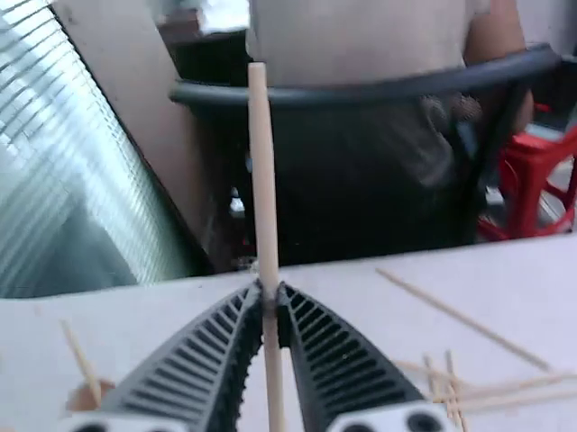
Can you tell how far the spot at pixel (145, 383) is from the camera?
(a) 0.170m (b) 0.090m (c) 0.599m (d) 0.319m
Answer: b
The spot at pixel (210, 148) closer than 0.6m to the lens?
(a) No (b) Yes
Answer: a
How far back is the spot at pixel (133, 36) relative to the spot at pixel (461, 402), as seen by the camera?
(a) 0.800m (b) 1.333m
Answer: a
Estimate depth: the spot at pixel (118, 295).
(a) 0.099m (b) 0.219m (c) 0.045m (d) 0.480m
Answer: d
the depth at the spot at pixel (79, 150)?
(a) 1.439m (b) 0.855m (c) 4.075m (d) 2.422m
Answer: b
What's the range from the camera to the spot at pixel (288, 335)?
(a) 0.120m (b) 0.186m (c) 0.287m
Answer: a
